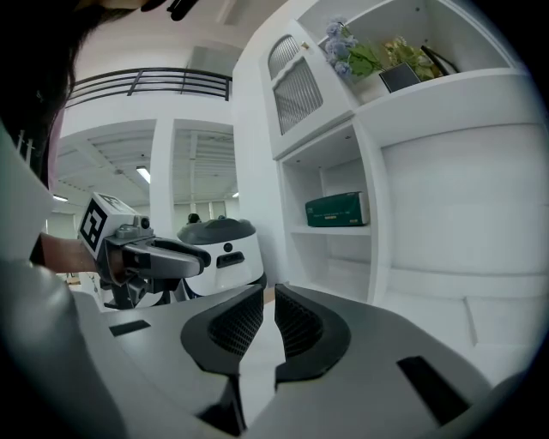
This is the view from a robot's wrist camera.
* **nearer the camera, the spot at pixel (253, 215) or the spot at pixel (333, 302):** The spot at pixel (333, 302)
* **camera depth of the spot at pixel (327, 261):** 56.2 centimeters
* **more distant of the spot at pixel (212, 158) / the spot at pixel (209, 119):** The spot at pixel (212, 158)
